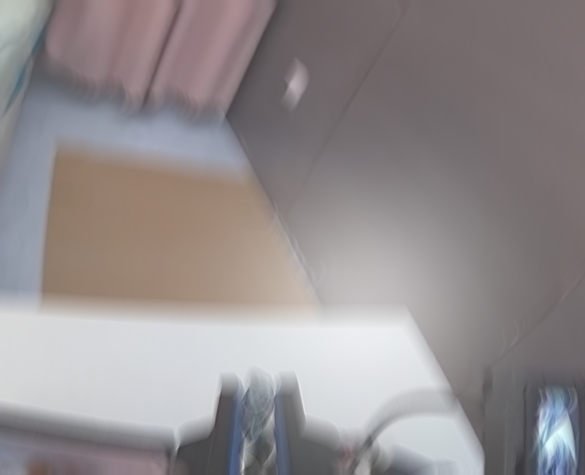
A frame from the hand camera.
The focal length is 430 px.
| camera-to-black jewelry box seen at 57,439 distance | 15.3 cm |
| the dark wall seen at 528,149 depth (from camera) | 65.9 cm |
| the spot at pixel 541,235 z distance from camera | 62.6 cm |
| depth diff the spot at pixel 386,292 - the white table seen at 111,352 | 64.8 cm |
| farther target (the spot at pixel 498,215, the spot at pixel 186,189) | The spot at pixel 186,189 |
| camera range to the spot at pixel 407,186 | 88.8 cm |
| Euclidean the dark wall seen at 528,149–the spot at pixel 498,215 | 13.1 cm |
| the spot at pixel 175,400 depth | 25.0 cm |
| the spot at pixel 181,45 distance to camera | 134.7 cm |
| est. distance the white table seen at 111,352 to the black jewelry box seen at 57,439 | 10.2 cm |
